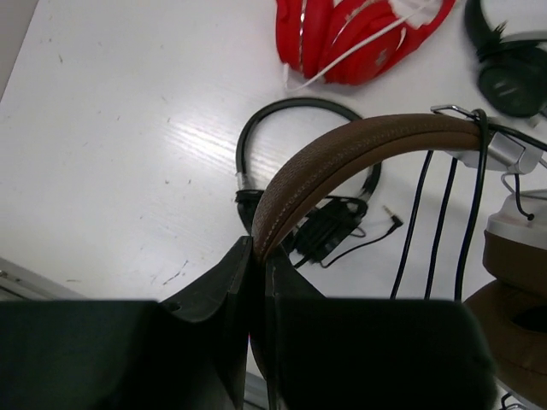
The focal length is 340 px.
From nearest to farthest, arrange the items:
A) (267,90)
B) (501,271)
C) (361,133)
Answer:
(361,133) < (501,271) < (267,90)

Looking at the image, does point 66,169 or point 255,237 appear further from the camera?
point 66,169

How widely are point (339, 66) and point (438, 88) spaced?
0.129m

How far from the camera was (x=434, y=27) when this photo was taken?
1.057ft

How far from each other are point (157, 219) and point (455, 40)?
0.377 metres

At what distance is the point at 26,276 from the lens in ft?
1.282

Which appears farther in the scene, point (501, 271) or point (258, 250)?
point (501, 271)

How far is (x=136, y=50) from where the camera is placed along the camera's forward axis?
0.369 metres

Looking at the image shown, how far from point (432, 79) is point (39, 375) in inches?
16.02

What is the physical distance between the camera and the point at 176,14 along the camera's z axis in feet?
1.198

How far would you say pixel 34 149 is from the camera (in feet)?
1.249

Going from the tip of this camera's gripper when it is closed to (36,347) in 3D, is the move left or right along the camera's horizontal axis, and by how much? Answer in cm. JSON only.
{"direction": "left", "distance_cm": 1.6}

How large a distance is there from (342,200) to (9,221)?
37.9cm

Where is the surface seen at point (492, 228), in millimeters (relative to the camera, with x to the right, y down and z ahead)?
(115, 11, 175)

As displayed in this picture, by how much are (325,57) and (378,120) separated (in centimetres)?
21.1

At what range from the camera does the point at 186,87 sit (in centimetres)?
36.8

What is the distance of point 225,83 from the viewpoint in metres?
0.366

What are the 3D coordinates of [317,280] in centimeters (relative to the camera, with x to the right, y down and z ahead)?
(4.9, 8.0, 37.2)

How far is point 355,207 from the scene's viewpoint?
1.088 feet

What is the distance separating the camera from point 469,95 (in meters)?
0.355

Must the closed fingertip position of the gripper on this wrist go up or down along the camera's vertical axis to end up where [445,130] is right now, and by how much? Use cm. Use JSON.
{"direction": "up", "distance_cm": 4.4}

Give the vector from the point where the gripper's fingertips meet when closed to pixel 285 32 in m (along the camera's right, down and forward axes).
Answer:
(0.017, -0.174, 0.149)

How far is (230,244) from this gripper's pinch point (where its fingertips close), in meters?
0.230

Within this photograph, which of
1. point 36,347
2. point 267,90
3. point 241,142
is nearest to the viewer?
point 36,347

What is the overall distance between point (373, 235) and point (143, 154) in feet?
0.889

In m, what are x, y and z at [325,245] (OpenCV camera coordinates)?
(0.047, 0.034, 0.303)

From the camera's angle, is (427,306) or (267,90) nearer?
(427,306)
